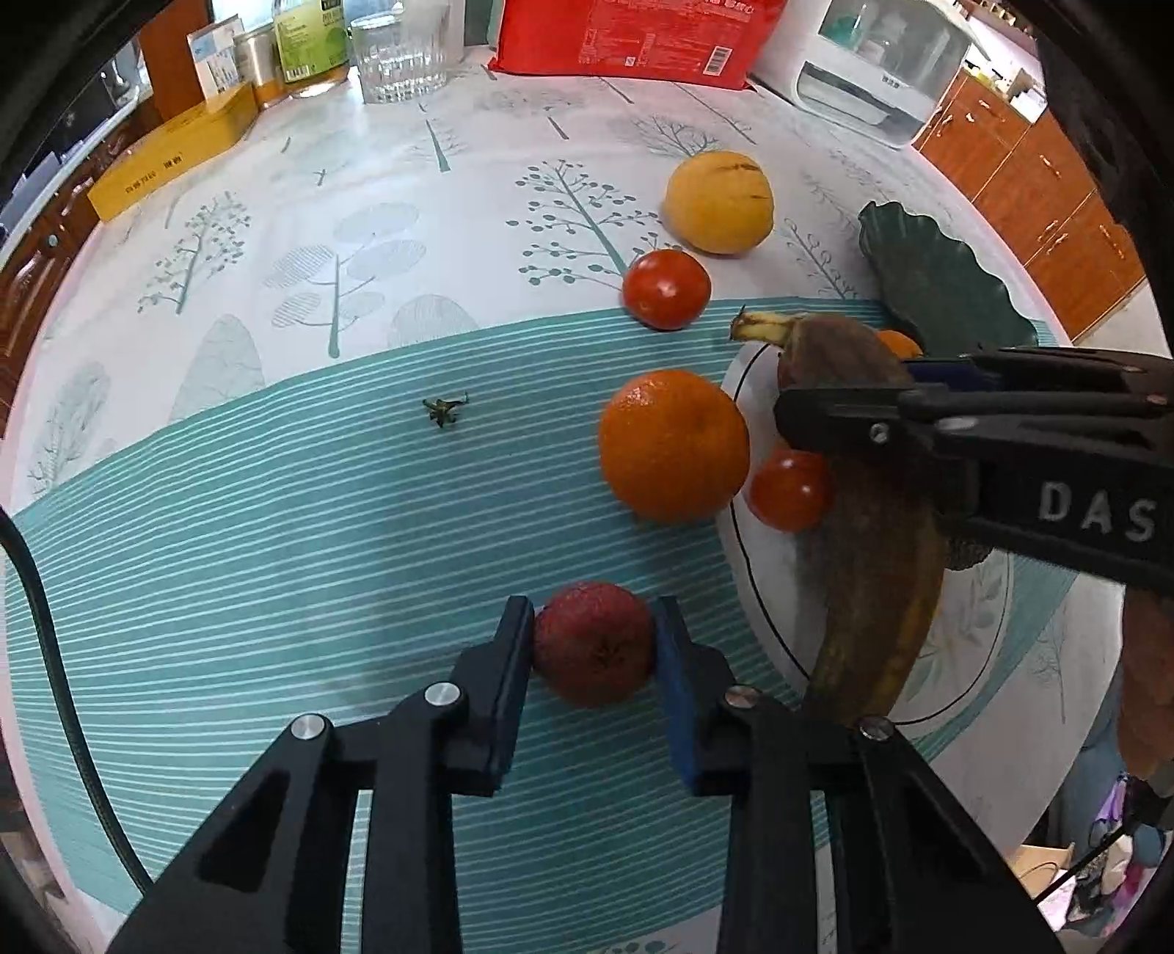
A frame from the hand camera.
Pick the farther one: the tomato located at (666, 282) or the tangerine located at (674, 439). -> The tomato.
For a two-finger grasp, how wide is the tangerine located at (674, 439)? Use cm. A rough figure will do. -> Approximately 4 centimeters.
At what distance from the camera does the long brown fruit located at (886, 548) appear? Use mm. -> Approximately 103 millimeters.
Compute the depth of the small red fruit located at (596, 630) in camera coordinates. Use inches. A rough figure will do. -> Approximately 4 inches.
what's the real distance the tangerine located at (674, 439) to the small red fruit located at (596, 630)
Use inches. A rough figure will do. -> Approximately 2 inches.
